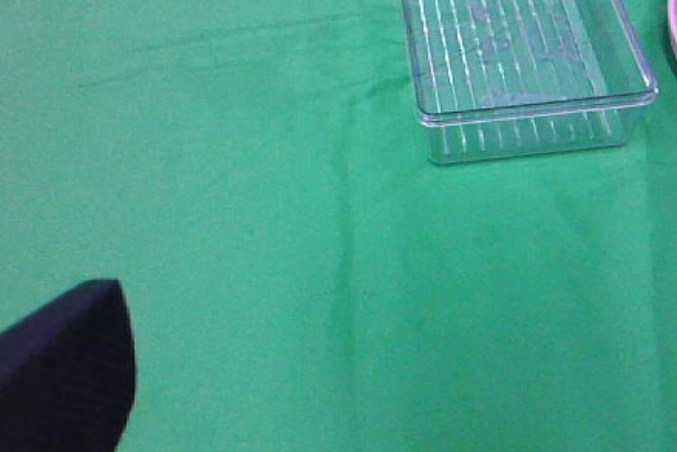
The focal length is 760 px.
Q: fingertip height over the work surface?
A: ~245 mm
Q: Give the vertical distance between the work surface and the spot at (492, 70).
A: ~0 mm
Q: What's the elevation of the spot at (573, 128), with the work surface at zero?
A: ~19 mm
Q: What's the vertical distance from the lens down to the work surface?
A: ~358 mm
